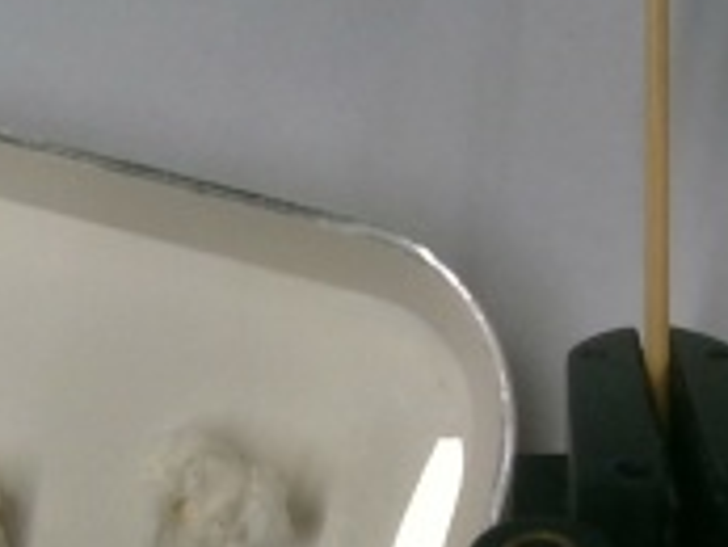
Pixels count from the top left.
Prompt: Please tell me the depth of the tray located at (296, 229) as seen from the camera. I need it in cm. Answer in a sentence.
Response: The tray located at (296, 229) sits about 14.0 centimeters away.

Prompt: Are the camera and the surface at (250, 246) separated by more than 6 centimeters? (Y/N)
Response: Y

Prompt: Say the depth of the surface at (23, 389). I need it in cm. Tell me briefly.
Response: Estimated at 16.6 centimeters.

